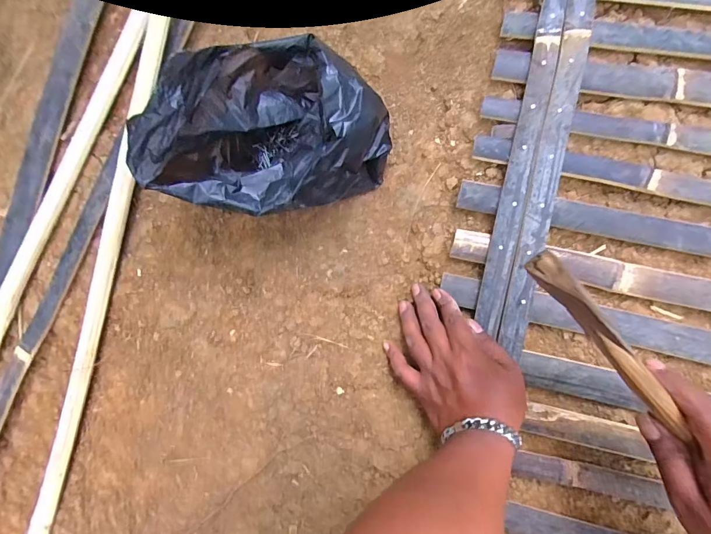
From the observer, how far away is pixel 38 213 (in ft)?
1.509

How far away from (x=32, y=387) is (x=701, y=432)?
65.0 centimetres

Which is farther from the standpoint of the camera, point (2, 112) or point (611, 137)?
point (2, 112)

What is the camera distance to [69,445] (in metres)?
0.459

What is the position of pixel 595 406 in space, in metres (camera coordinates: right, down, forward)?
(0.252, 0.146, 0.414)

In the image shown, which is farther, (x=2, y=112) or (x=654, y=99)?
(x=2, y=112)

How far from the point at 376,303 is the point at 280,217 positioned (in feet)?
0.492

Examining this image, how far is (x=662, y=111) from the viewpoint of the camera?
0.415 meters

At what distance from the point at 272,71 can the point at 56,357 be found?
41.7cm

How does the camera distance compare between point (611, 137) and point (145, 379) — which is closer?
point (611, 137)

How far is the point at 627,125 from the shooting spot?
409mm

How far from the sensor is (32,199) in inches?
18.04

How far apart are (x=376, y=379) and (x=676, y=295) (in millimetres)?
319

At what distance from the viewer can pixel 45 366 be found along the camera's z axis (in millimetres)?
472

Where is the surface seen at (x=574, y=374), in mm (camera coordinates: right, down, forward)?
(226, 111, 408)

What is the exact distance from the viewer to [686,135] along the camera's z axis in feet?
1.320

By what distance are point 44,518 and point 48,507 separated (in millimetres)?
14

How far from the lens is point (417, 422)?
17.40 inches

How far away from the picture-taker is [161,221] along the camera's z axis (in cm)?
46.1

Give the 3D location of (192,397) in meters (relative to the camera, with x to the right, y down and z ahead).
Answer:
(-0.189, 0.152, 0.457)

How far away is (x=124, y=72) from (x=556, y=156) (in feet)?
1.623
